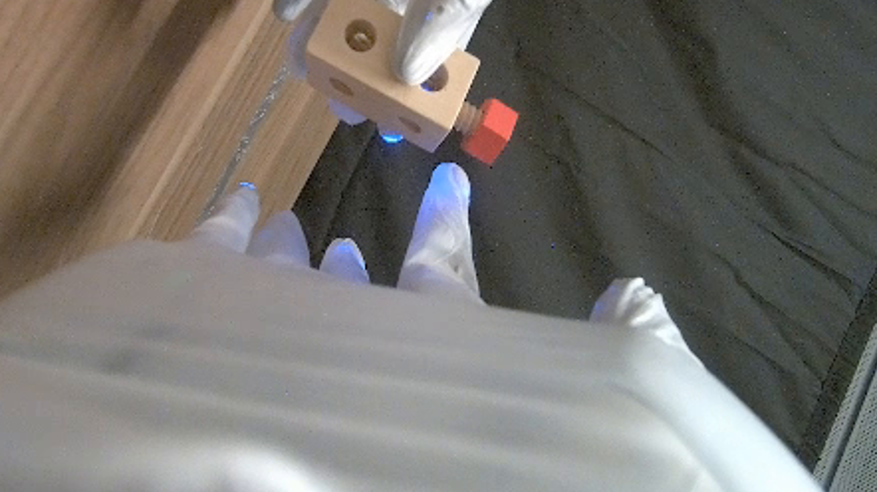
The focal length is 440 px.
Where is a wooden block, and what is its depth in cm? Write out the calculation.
Pixel: (352, 44)
Endpoints: (316, 29), (459, 110)
Size in the image = sqrt((459 - 316)^2 + (110 - 29)^2) = 164 px
Real size ≈ 6.3 cm
Distance = focal length * real size / size in the image = 440 * 6.3 / 164 = 16.9 cm
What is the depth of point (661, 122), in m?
0.668
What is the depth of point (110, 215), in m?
0.256
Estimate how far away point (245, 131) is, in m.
0.368
